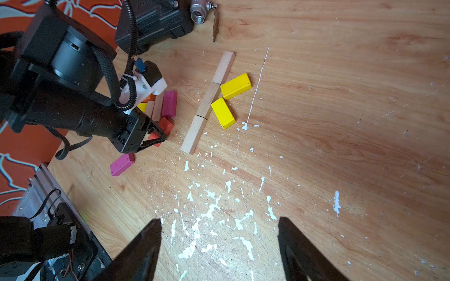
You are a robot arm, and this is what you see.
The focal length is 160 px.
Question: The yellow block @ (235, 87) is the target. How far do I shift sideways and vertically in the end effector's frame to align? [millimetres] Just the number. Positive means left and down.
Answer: -27, -30

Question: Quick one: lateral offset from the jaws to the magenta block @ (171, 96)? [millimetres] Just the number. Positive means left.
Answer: 122

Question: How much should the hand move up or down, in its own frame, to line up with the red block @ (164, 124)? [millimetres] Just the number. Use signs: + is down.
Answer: 50

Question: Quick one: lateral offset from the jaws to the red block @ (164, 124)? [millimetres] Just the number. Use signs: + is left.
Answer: 130

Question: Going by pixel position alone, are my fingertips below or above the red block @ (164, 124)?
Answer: below

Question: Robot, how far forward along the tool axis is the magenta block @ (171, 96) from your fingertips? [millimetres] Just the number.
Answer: 319

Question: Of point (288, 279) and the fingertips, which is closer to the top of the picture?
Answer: the fingertips

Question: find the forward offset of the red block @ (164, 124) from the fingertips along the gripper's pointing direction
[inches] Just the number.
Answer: 10.8

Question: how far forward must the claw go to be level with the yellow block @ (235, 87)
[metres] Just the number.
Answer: 0.267

